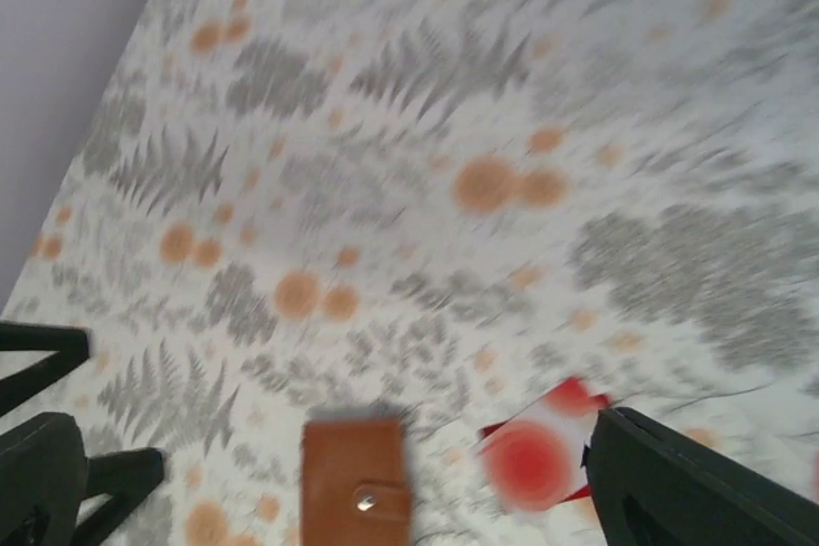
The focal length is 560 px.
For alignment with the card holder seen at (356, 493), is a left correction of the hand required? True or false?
False.

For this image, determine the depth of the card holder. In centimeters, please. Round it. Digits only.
37

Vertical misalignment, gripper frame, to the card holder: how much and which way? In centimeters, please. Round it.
24 down

